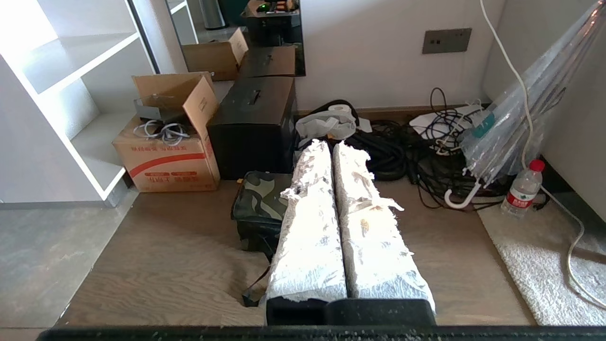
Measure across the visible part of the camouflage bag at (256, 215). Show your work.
Real span: about 23.7 cm
Edge pixels: (248, 250), (267, 173)
Apparent span = sqrt((267 - 248)^2 + (250 - 173)^2) = 79 px
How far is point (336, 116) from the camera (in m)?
1.291
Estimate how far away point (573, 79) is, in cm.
75.8
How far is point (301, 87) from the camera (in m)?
1.363
